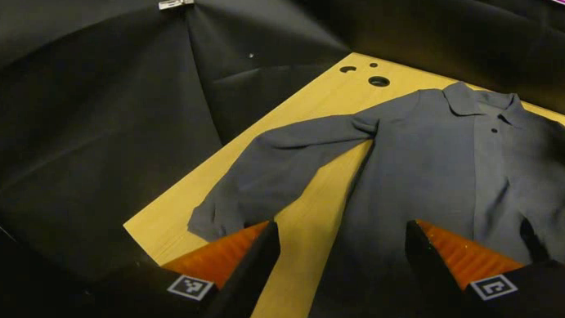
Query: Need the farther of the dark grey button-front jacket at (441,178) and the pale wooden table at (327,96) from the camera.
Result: pale wooden table
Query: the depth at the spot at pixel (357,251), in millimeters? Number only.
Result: 290
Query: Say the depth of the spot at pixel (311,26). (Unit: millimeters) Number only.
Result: 670
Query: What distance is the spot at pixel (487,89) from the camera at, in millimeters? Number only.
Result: 507
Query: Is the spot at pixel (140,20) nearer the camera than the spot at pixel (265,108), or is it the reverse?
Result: spot at pixel (140,20)
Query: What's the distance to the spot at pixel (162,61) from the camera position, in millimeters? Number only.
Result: 623
